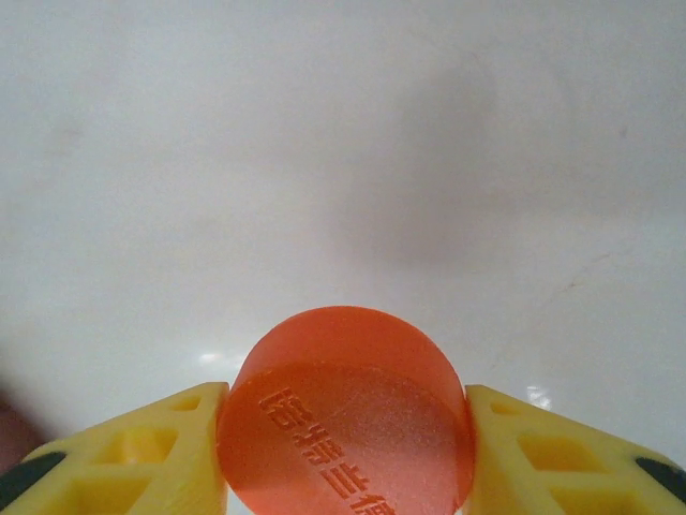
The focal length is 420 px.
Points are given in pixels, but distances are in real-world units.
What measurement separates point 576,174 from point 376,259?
0.211 ft

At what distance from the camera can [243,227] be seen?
0.148m

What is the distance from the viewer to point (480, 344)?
0.468 ft

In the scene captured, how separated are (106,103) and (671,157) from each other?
0.580 ft

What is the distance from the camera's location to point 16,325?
18.7 centimetres

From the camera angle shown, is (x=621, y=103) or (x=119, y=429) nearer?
(x=119, y=429)

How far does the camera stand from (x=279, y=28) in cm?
12.6

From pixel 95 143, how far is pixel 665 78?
17.8cm

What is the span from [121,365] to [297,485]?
0.134 metres

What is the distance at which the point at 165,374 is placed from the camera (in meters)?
0.177

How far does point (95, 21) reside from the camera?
0.449 feet

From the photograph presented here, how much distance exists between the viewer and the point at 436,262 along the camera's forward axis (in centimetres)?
13.7

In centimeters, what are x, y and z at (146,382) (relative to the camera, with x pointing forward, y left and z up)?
(18.1, 8.4, -5.4)

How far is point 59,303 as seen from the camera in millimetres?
178

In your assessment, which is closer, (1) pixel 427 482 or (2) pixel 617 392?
(1) pixel 427 482

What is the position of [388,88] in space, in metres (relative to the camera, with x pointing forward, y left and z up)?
(0.124, -0.014, 0.050)

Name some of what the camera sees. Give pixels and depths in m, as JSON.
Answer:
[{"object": "round orange cap", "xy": [347, 420], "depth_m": 0.073}]
